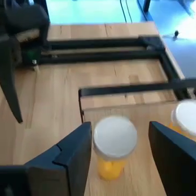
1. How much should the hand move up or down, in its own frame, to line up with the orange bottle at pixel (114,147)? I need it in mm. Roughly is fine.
Down by 4 mm
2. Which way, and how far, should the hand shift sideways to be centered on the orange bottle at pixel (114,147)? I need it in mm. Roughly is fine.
Left by 6 mm
